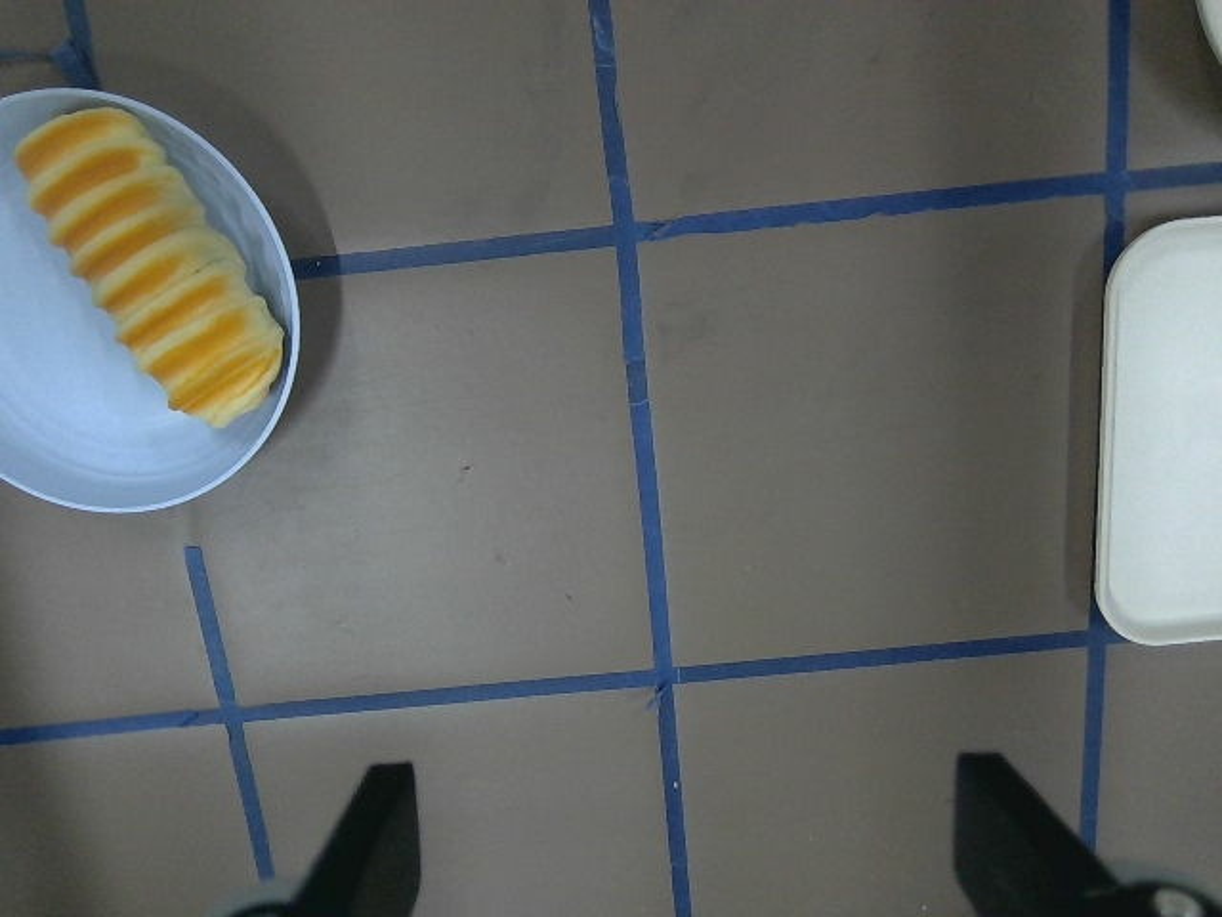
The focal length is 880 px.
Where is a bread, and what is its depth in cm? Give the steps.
Position in the image: (128, 220)
Endpoints: (58, 117), (254, 408)
Size in the image = √((254 - 58)² + (408 - 117)²) = 351 px
Physical size ≈ 15.1 cm
Depth = focal length × physical size / size in the image = 880 × 15.1 / 351 = 37.9 cm
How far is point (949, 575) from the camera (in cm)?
47.4
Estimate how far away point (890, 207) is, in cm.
42.7
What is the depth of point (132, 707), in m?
0.497
